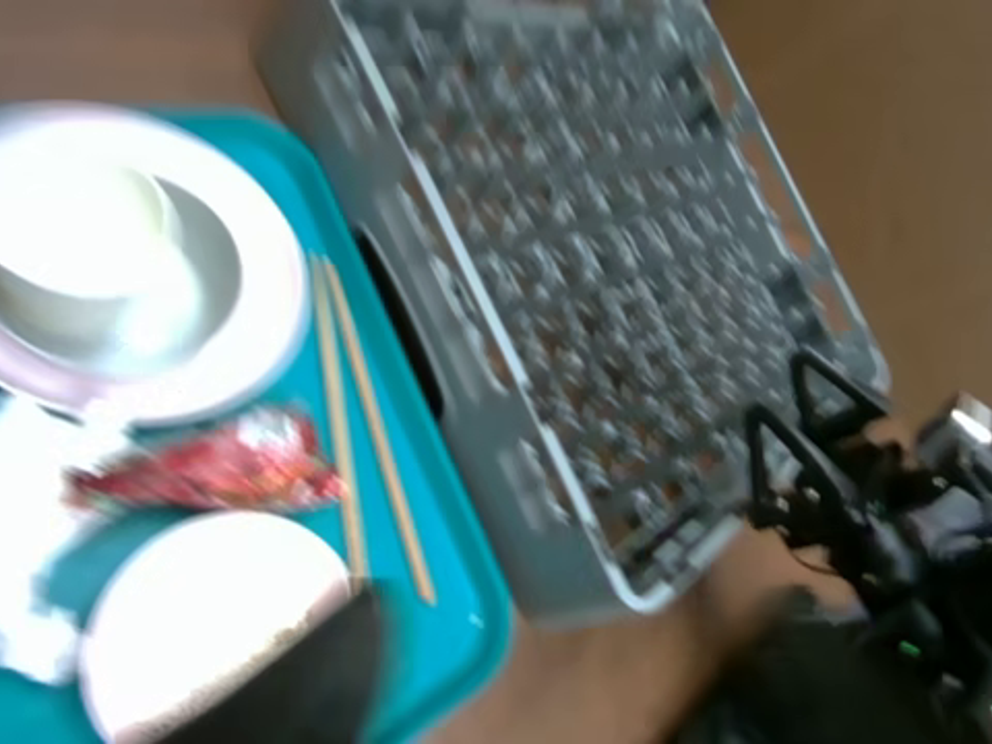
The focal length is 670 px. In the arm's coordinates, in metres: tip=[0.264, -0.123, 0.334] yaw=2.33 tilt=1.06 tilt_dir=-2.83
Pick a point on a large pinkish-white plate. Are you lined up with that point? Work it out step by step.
Large pinkish-white plate: at (222, 373)
Where the gripper would land if lowered vertically: (167, 664)
Offset right in the image: about -0.008 m (measured in the arm's xy plane; from this camera angle, the point appears right of the landing spot)
Offset up in the image: about 0.157 m
Image right, in the arm's axes = (cos(yaw), sin(yaw)) = (cos(2.33), sin(2.33)) = (-0.688, 0.725)
Image up, in the arm's axes = (-sin(yaw), cos(yaw)) = (-0.725, -0.688)
Move = offset right * image right + offset up * image up = -0.008 * (-0.688, 0.725) + 0.157 * (-0.725, -0.688) = (-0.108, -0.114) m
Goal = tip + move = (0.264, -0.123) + (-0.108, -0.114) = (0.156, -0.237) m
Distance to move = sqrt((-0.108)^2 + (-0.114)^2) = 0.157 m
Lined up (within 0.02 m)? 0.157 >= 0.02, so no
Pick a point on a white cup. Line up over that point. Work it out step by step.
White cup: at (67, 218)
Where the gripper would land if lowered vertically: (167, 664)
Offset right in the image: about -0.095 m
Offset up in the image: about 0.179 m
Image right, in the arm's axes = (cos(yaw), sin(yaw)) = (cos(2.33), sin(2.33)) = (-0.688, 0.725)
Image up, in the arm's axes = (-sin(yaw), cos(yaw)) = (-0.725, -0.688)
Move = offset right * image right + offset up * image up = -0.095 * (-0.688, 0.725) + 0.179 * (-0.725, -0.688) = (-0.064, -0.192) m
Goal = tip + move = (0.264, -0.123) + (-0.064, -0.192) = (0.200, -0.315) m
Distance to move = sqrt((-0.064)^2 + (-0.192)^2) = 0.202 m
Lined up before the move (within 0.02 m)? 0.202 >= 0.02, so no
